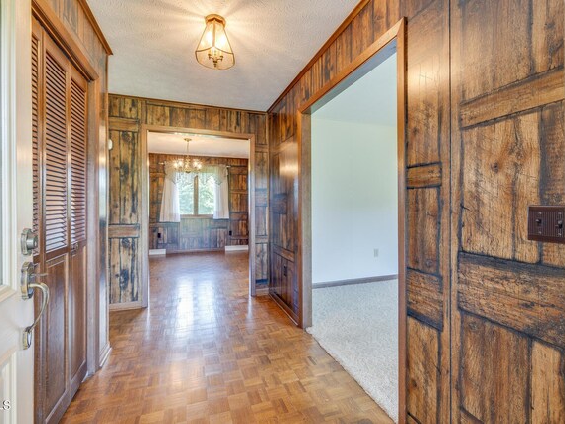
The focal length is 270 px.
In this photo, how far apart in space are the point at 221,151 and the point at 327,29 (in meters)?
4.93

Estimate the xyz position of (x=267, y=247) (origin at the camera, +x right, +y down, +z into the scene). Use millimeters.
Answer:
(-213, 500, 3717)

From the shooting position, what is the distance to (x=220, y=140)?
17.8 ft

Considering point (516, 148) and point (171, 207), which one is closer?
point (516, 148)

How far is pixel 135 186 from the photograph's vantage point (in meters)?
3.12

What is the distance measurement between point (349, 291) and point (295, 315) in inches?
51.0

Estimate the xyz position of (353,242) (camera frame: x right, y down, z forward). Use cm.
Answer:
(110, 48, 420)

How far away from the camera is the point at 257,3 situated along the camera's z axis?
1694 millimetres

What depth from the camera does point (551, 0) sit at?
826 mm

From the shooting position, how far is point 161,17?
70.7 inches

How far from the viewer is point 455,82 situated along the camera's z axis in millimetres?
1121

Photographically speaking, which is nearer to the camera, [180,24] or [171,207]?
[180,24]

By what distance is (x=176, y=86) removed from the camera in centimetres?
285

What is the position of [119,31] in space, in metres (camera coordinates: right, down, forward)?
(-1.20, -1.34, 1.93)

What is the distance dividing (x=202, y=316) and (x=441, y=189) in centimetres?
265

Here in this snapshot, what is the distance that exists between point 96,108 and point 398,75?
6.63 feet

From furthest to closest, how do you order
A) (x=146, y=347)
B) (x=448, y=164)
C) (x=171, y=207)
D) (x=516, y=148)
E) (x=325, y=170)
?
(x=171, y=207), (x=325, y=170), (x=146, y=347), (x=448, y=164), (x=516, y=148)

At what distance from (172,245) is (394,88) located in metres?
6.07

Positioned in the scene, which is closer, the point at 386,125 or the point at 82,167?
the point at 82,167

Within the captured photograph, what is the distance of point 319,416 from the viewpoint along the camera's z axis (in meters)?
1.55

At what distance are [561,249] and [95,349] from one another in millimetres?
2580

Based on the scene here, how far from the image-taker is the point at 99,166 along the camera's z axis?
1952 millimetres

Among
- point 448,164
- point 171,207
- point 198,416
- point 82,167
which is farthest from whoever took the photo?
point 171,207
